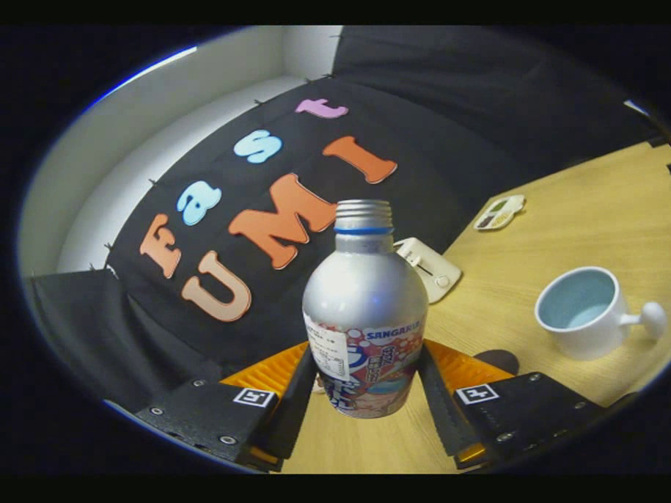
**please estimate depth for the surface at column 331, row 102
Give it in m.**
Approx. 0.893 m.

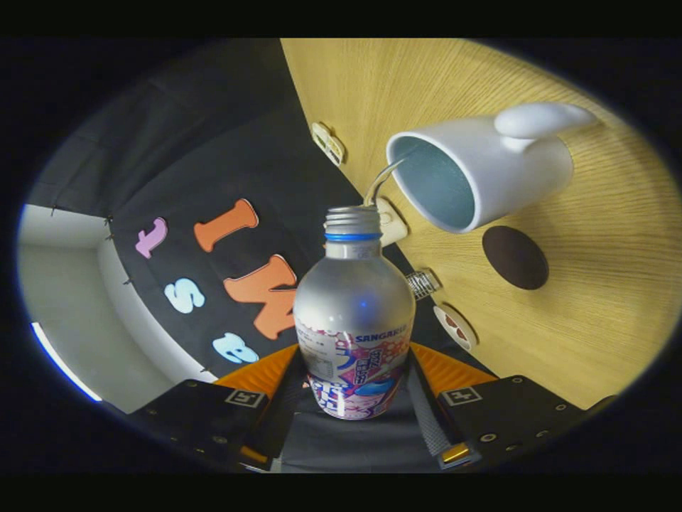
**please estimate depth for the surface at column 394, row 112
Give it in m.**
Approx. 0.240 m.

